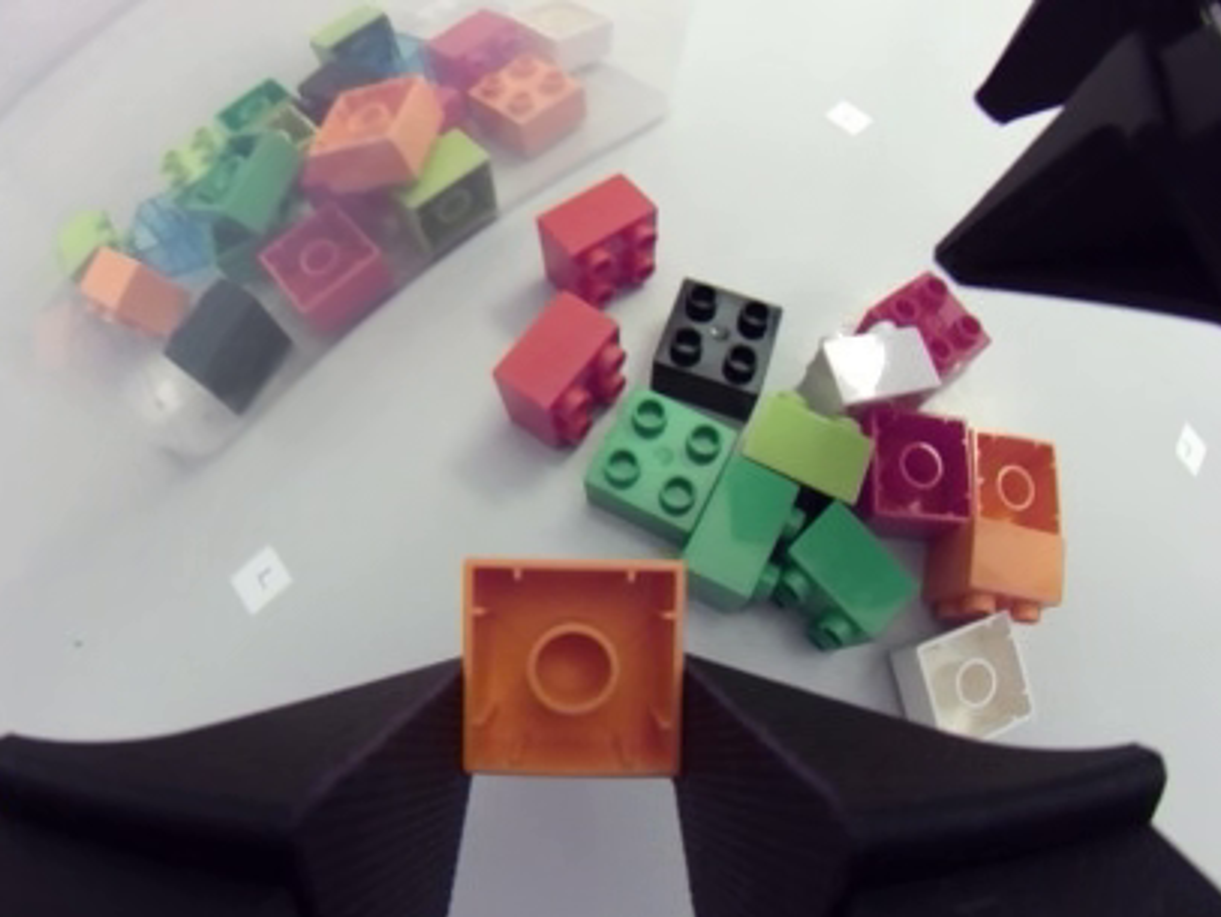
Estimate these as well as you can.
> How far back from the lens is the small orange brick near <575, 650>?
Maybe 9.9 cm.
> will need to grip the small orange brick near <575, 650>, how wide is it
Somewhere near 3.2 cm.
